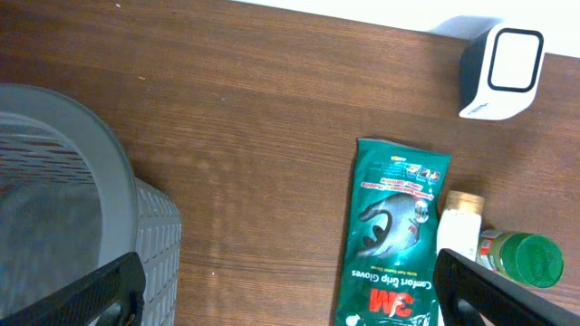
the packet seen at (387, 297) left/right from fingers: right: 13.3 cm
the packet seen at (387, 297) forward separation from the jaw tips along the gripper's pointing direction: 21.1 cm
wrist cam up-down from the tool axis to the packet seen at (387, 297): down: 27.1 cm
